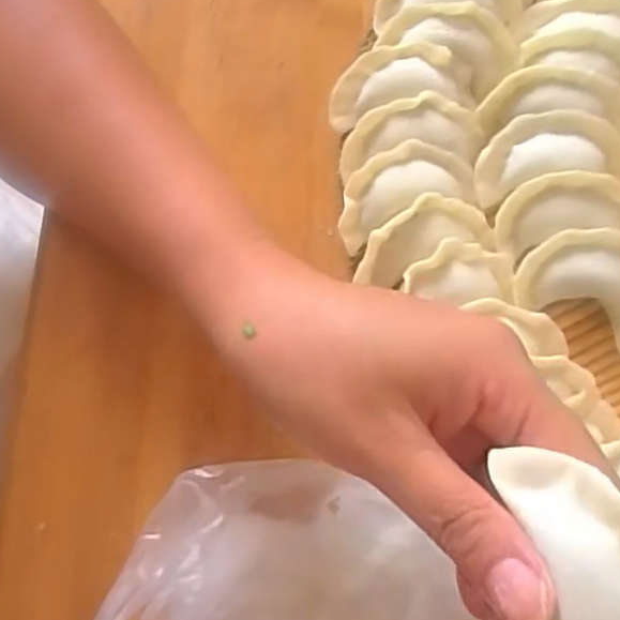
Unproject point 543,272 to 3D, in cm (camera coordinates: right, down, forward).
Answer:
(9.2, -1.9, 31.0)

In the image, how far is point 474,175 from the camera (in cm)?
31.6

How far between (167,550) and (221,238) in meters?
0.11

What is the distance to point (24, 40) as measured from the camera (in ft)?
0.80

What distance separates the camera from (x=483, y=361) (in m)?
0.20

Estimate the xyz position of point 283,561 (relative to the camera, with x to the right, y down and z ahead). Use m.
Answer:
(-0.014, 0.095, 0.294)

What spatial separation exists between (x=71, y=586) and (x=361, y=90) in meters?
0.24

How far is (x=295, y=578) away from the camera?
29.5cm

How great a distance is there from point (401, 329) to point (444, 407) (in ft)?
0.08

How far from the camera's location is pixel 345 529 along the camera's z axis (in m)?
0.29

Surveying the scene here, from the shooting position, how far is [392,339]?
0.21m

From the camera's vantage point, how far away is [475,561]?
0.19 meters

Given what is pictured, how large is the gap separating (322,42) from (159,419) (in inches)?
7.69

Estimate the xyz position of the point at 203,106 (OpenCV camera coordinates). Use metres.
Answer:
(-0.052, -0.100, 0.321)

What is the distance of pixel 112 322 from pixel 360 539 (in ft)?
0.43

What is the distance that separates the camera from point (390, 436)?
0.20 metres

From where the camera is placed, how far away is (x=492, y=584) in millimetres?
190
